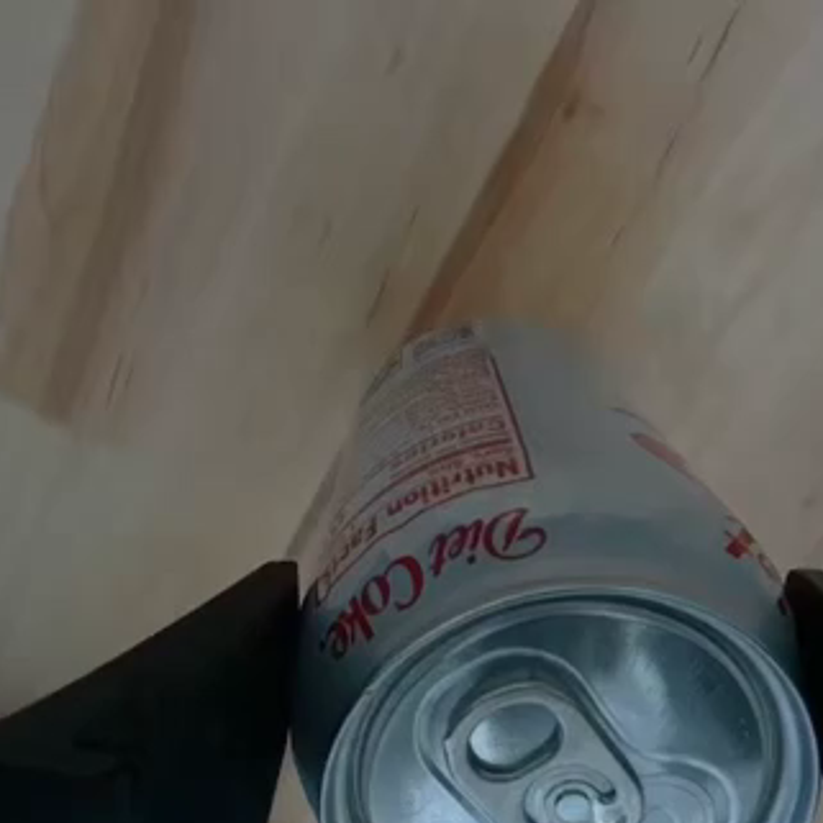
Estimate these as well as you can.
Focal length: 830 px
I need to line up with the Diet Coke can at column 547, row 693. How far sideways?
The sideways correction needed to align the end effector with the Diet Coke can at column 547, row 693 is 4mm left.

